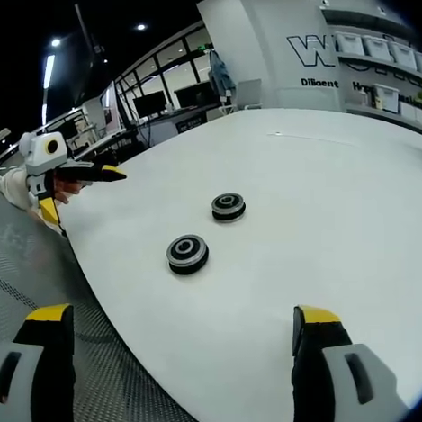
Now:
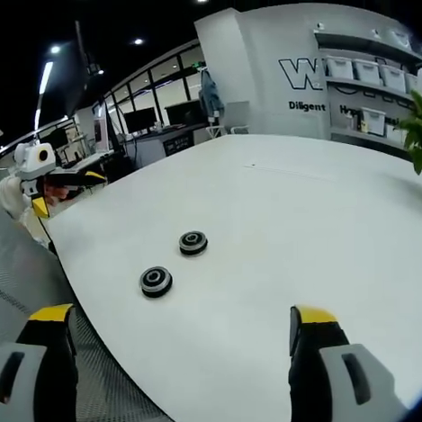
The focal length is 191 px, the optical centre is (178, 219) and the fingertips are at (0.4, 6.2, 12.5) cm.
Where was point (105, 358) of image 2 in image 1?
[122, 352]
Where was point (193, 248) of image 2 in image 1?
[229, 212]
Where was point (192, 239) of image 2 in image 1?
[227, 201]
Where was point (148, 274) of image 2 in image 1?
[177, 244]
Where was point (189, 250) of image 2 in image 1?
[224, 214]
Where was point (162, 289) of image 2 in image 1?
[196, 262]
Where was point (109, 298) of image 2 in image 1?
[128, 279]
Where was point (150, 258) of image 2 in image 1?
[177, 231]
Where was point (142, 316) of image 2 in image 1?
[169, 301]
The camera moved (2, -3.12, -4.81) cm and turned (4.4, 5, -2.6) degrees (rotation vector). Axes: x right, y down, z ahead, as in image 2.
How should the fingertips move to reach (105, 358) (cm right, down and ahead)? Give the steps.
In image 1: (122, 352)
Lens distortion: too large to triangulate
Estimated depth ~ 17.2 cm
Right of the camera ~ -8.8 cm
Down from the camera ~ 16.8 cm
From the fingertips = (right, down, depth) - fingertips = (-8.8, 16.8, 17.2) - (0.4, 6.2, 12.5) = (-9.2, 10.6, 4.7) cm
Between the fingers? no
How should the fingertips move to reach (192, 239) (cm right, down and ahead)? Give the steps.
In image 1: (227, 201)
Lens distortion: small
Without the rotation = (227, 201) rotated by (-4.4, -5, 2.6) degrees = (210, 218)
Disparity in y = 218 - 239 = -21 px
Pixels from centre = 218 - 219 = -1 px
Depth = (focal length * move down - pixels from centre * move ahead) / disparity = (191 * (-3.12) - (-1) * (-4.81)) / (-21) = (-595.92 - 4.81) / (-21) = -600.73 / (-21) = 28.6 cm
Right of the camera = (x - centre x) * depth / focal length = (192 - 178) * 28.6 / 191 = 2.1 cm
Down from the camera = (y - centre y) * depth / focal length = (239 - 219) * 28.6 / 191 = 3.0 cm
From the fingertips = (right, down, depth) - fingertips = (2.1, 3.0, 28.6) - (0.4, 6.2, 12.5) = (1.7, -3.2, 16.1) cm
Between the fingers? no
